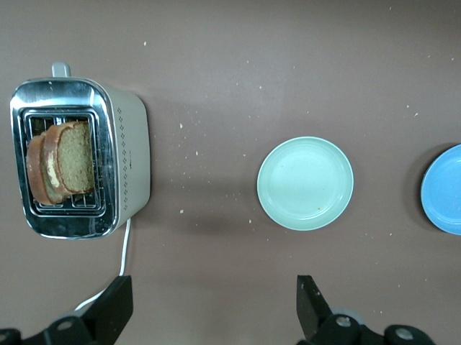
> In this photo, is the gripper on the left or the right side of the toaster?
a. right b. left
a
> Keeping the gripper fixed, does the bread slice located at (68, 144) need to slide rightward to come in line with it?
a. No b. Yes
b
> Should the gripper move down or up in the image if it needs to close in on the toaster?
a. up b. down
a
